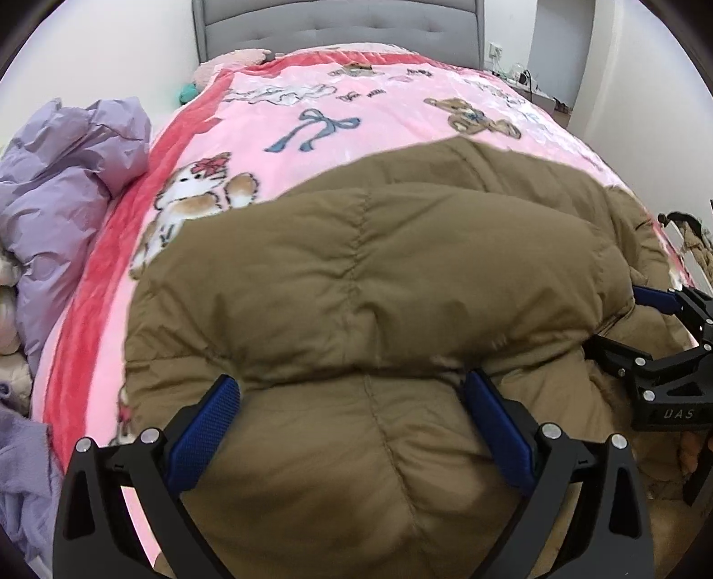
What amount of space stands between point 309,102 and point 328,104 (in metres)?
0.051

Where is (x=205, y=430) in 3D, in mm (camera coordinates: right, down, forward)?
(-49, 46, 73)

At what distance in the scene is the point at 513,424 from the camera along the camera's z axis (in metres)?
0.067

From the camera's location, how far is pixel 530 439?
60mm

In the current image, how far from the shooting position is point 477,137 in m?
0.424

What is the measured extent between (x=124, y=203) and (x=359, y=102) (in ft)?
1.667

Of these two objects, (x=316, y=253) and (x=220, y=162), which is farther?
(x=220, y=162)

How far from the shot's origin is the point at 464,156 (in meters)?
0.142

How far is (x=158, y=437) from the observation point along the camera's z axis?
0.058 m

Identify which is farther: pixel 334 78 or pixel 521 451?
pixel 334 78

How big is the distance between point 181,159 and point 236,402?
499 millimetres

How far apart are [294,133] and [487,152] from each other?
375 millimetres

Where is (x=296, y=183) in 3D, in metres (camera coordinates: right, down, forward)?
(-0.074, -0.133, 0.324)

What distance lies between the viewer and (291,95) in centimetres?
57.7

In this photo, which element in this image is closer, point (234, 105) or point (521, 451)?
point (521, 451)

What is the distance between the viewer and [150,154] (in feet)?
1.393

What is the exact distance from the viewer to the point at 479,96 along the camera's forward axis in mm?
612

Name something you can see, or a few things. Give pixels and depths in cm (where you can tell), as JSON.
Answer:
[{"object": "pink cartoon blanket", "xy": [380, 110], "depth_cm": 48.6}, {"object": "brown puffer jacket", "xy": [370, 286]}]
